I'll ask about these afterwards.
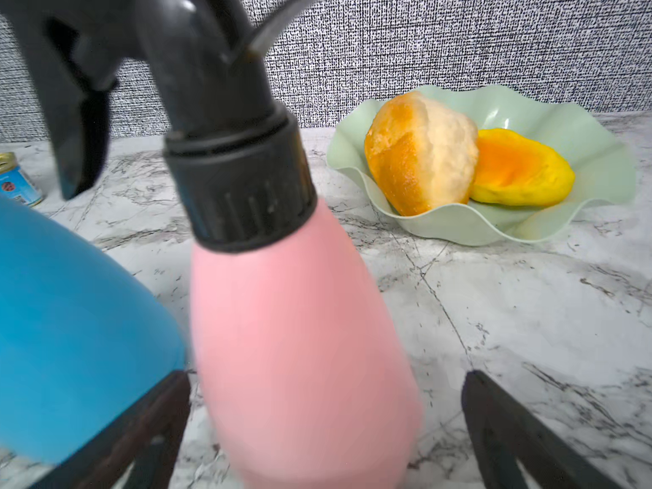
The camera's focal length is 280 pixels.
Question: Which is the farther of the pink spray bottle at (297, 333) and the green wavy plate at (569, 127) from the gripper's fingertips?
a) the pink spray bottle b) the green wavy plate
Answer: b)

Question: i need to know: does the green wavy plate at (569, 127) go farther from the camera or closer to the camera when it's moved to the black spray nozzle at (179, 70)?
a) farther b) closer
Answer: b)

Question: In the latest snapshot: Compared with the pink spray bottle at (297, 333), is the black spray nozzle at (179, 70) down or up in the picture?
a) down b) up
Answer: b)

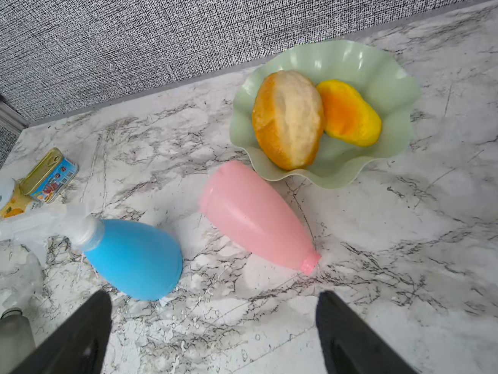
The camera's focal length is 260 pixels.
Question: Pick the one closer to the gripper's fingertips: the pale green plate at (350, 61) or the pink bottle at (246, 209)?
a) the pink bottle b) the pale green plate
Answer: a)

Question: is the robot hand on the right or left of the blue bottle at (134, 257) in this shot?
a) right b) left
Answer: a)

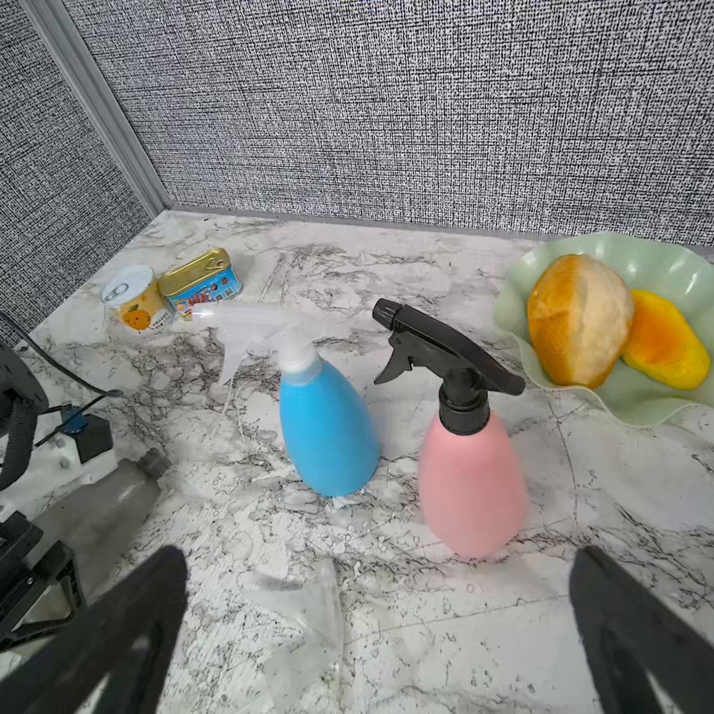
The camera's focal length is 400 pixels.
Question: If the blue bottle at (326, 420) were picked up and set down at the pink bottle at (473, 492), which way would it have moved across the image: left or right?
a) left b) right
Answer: b)

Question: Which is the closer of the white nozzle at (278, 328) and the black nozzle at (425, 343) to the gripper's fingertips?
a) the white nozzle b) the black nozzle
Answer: b)

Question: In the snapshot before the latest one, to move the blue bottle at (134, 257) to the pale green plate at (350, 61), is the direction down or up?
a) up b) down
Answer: a)

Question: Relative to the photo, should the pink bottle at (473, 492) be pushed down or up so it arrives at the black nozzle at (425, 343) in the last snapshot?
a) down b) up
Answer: b)

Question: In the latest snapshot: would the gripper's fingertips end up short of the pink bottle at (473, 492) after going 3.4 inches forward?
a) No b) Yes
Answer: b)

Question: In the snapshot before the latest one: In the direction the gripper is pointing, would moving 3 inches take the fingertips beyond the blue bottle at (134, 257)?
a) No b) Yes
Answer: a)

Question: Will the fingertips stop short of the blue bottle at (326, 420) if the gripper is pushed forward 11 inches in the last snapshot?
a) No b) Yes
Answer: a)

